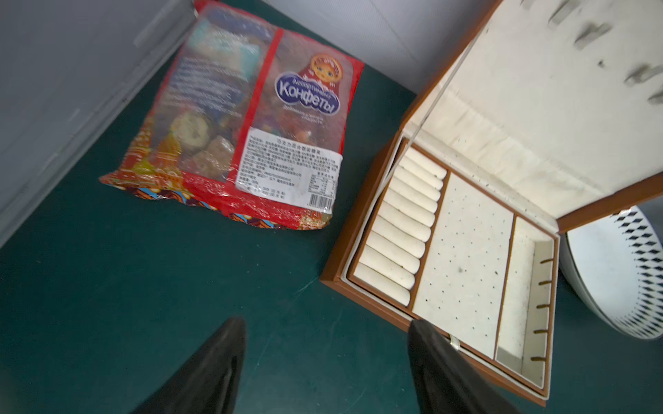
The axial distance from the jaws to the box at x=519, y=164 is eighteen centimetres.
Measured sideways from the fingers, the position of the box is twenty-one centimetres to the right.
